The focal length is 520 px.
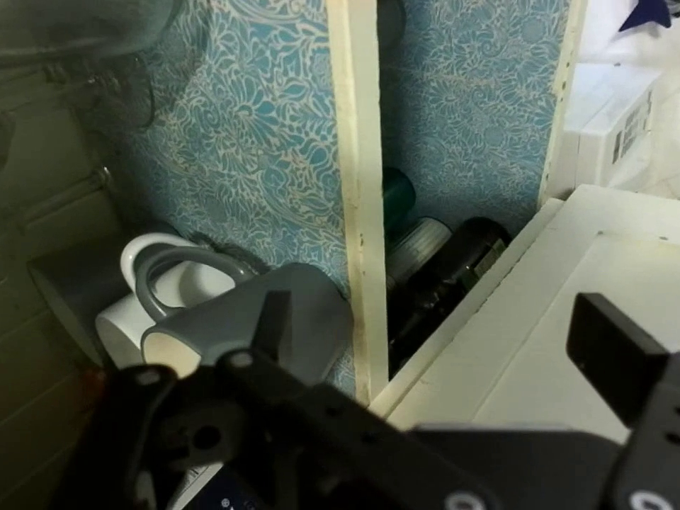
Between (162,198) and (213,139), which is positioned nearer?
(213,139)

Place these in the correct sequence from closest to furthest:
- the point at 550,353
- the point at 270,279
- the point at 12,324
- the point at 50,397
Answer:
the point at 270,279 < the point at 550,353 < the point at 12,324 < the point at 50,397

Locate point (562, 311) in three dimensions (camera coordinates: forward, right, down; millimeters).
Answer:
(392, 166, 42)

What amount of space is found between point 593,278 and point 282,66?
0.30 meters

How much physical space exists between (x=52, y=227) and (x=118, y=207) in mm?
61

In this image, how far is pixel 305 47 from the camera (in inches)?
9.44

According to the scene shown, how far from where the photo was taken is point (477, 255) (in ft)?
1.81

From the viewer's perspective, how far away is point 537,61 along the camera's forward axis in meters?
0.47

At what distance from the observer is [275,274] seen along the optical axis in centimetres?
31.8

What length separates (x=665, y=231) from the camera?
1.453 ft

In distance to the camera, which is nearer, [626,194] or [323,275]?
[323,275]

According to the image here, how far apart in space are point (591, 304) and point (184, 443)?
0.374ft

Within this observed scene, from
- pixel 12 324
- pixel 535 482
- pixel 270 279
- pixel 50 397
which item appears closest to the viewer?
pixel 535 482

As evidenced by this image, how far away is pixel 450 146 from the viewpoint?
57.1 cm

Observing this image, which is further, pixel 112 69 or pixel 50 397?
pixel 50 397

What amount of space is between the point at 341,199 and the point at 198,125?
116 mm

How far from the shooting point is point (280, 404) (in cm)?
9.3

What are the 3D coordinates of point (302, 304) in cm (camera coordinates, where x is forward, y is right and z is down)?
(29.9, -2.2, 2.8)

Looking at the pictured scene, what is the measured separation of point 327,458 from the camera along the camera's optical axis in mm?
83

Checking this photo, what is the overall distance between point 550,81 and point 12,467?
0.64 m

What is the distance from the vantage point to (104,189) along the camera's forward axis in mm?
469

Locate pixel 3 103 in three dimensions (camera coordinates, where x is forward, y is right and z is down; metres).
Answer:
(0.381, -0.249, -0.113)
